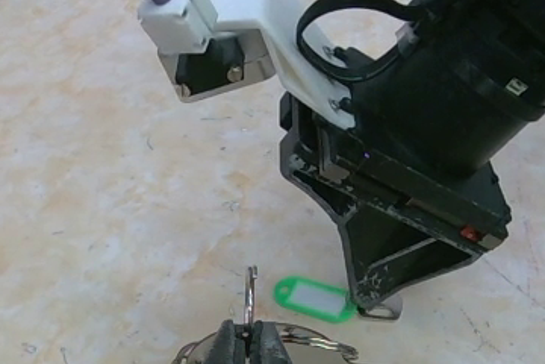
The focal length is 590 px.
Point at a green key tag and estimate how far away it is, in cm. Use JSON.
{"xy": [318, 299], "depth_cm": 33.4}
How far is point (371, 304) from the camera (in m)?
0.310
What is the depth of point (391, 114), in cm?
21.9
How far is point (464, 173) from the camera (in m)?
0.231
